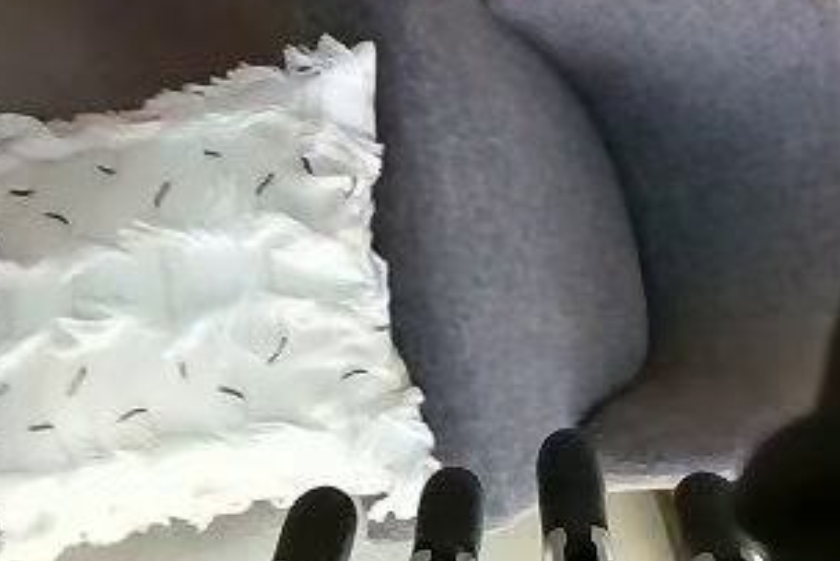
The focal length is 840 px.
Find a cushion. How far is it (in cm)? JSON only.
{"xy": [167, 302], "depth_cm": 66.3}
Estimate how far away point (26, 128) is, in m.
0.775
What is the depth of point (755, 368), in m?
1.035
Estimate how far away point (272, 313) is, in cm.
66.8
